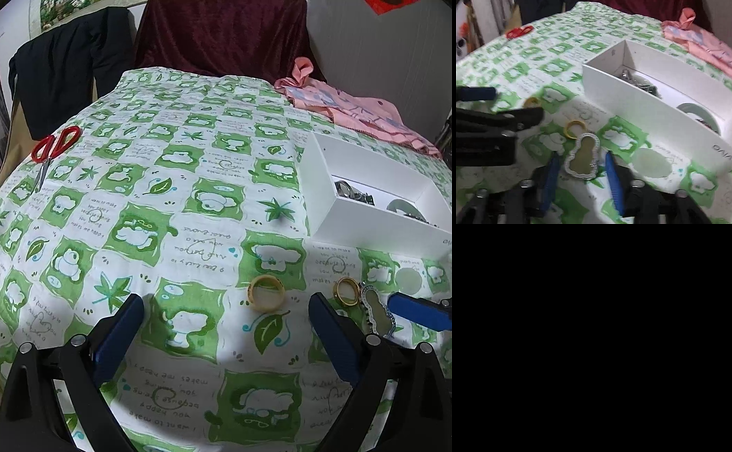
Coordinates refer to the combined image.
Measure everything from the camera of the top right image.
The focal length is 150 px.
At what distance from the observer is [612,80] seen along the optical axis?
0.431 ft

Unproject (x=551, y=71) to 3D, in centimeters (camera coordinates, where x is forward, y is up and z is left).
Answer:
(20.7, 5.9, 6.2)

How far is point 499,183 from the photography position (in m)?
0.101

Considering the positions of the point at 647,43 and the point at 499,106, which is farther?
the point at 647,43

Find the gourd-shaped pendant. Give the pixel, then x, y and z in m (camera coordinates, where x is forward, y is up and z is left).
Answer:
(583, 156), at (0.124, -0.038, 0.009)

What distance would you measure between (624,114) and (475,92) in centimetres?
17.7

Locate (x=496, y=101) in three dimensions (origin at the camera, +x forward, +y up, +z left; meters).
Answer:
(0.167, 0.015, 0.129)

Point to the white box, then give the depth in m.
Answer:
[656, 115], 0.123 m

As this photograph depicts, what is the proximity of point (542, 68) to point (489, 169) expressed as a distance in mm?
162

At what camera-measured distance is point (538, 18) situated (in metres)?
0.751

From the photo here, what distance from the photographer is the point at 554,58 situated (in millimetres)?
235

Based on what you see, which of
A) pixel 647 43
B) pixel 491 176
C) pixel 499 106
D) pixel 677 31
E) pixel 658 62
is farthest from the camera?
pixel 677 31

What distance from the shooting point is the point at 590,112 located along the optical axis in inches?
6.23

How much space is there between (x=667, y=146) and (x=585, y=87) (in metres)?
0.106

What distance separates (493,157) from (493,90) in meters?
0.135

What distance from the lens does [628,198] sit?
6.5cm

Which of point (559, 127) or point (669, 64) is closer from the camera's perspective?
point (559, 127)

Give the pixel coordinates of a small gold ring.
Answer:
[576, 128]

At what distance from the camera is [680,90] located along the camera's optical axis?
0.599 feet

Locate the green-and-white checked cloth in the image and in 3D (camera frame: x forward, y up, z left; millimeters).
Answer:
(558,61), at (227, 81, 55)

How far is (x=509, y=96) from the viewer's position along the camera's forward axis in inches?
6.81
